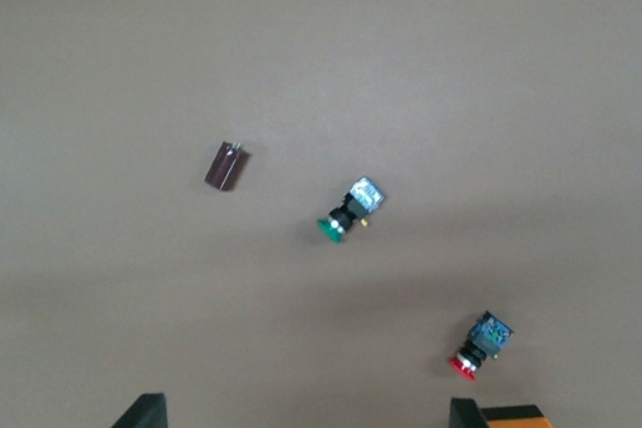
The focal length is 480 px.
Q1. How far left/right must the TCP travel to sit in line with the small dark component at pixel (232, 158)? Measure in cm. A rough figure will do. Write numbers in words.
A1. left: eleven centimetres

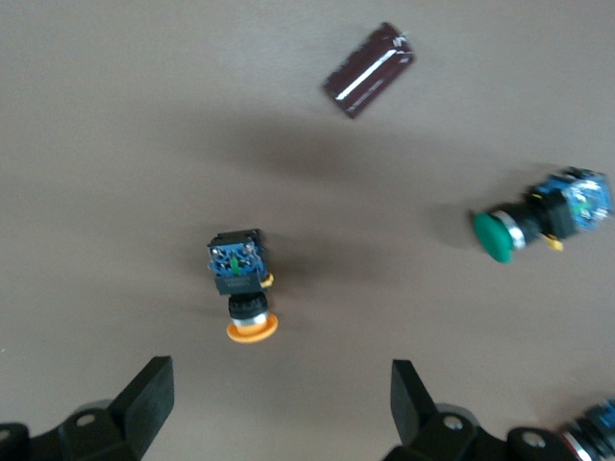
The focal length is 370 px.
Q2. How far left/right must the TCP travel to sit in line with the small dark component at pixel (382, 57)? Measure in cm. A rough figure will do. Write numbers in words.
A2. right: five centimetres

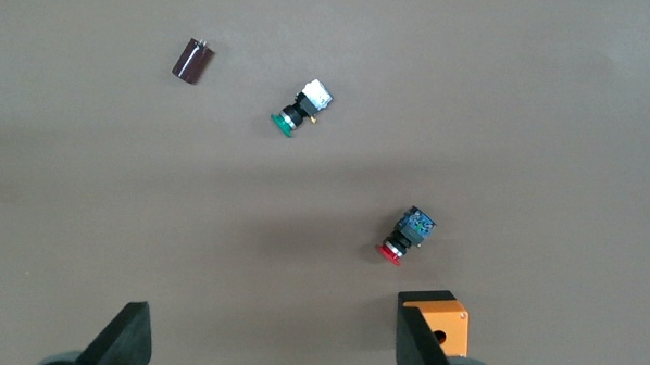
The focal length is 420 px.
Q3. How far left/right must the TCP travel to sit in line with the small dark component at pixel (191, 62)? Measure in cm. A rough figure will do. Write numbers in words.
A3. left: thirteen centimetres

